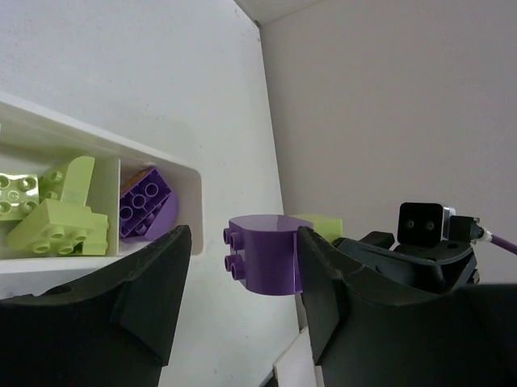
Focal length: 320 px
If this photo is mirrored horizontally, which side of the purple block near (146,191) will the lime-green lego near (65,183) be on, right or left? Right
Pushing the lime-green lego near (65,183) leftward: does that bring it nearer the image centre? No
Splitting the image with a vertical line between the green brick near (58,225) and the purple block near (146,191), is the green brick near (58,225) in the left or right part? Left
